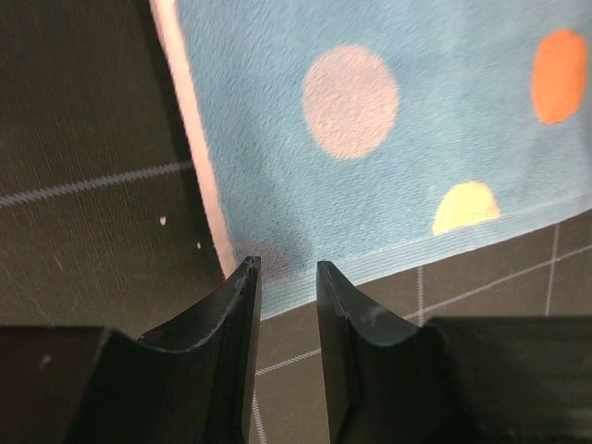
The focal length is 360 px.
How much approach distance remains between the fingertips and the light-blue spotted towel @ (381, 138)?
a: 0.051 m
b: 0.013 m
c: 0.025 m
Answer:
a
Identify whether the light-blue spotted towel is left or right of the gripper in the image.
a: left
b: right
Answer:
b
